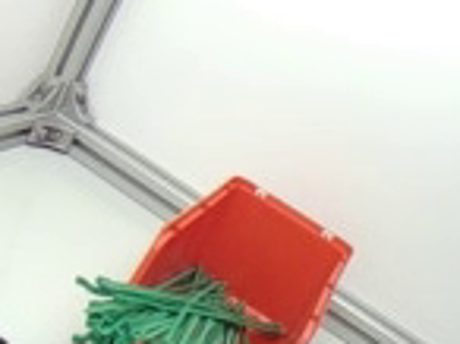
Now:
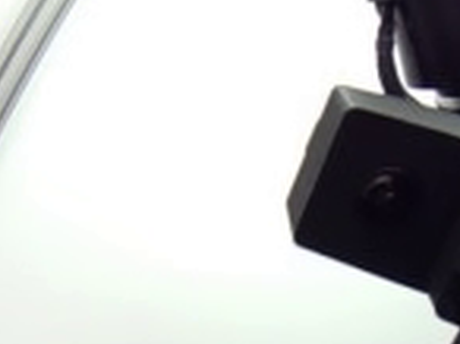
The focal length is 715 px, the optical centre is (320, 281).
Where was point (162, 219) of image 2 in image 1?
out of view
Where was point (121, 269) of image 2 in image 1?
[311, 38]
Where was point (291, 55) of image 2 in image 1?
out of view
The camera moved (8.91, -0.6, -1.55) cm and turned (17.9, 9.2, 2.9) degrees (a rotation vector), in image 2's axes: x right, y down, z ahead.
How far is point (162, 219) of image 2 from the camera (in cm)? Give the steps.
In image 1: out of view, so can't triangulate
Depth by eye ≈ 81.2 cm
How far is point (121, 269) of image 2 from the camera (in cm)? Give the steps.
In image 1: (311, 38)
Lens distortion: too large to triangulate
Depth by eye ≈ 81.7 cm
